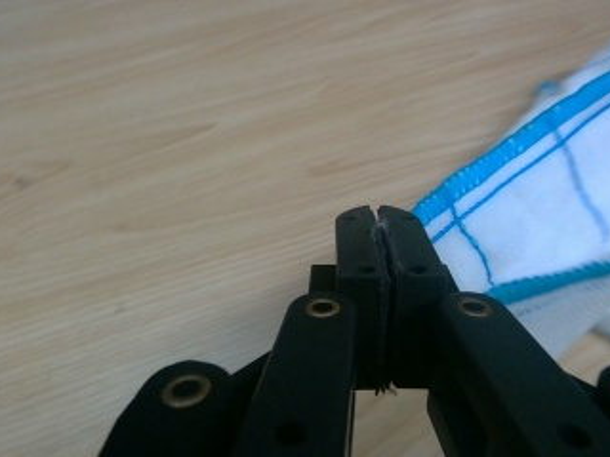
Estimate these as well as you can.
Q1. Give the depth of point (233, 362) relative to the camera.
A1. 15.1 cm.

Q2. Now find how far point (225, 187) is from point (582, 82).
A2. 21.6 cm.

Q3. Quick one: depth of point (225, 187)?
A3. 20.1 cm.

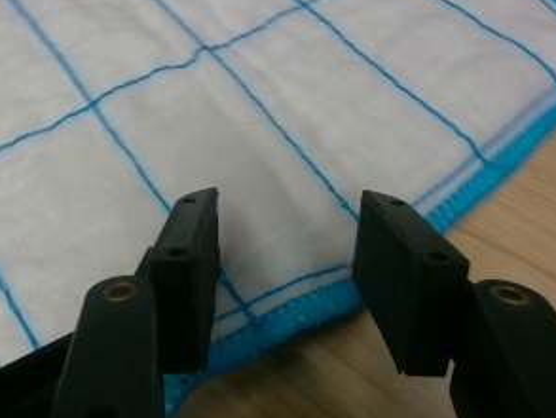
Q4. Give the depth of point (494, 86) relative to the camera.
A4. 14.9 cm.

Q5. Now find how far point (73, 371) is from point (302, 232).
A5. 7.5 cm.

Q6. Quick one: depth of point (48, 354)?
A6. 6.2 cm.

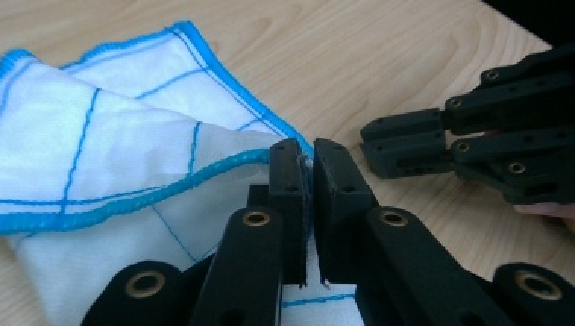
Q7. Give the depth of point (50, 291) relative to the camera.
A7. 11.7 cm.

Q8. Now find how far point (304, 261) is from point (65, 223).
A8. 10.3 cm.

Q9. Quick one: depth of point (398, 70)?
A9. 24.2 cm.

